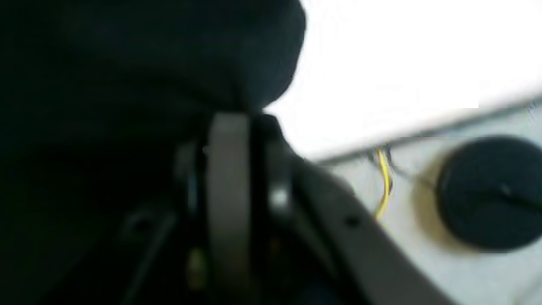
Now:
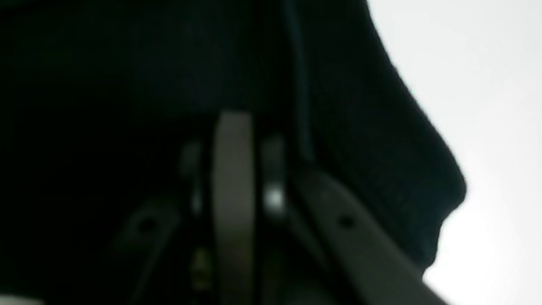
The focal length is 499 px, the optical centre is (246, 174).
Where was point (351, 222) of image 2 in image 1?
on the gripper
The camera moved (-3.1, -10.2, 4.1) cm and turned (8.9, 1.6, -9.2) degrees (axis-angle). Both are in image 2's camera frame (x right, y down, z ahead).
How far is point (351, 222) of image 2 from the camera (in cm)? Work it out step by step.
Same point in image 1: it moves with the camera, so can't triangulate
Depth ≈ 8.6 cm
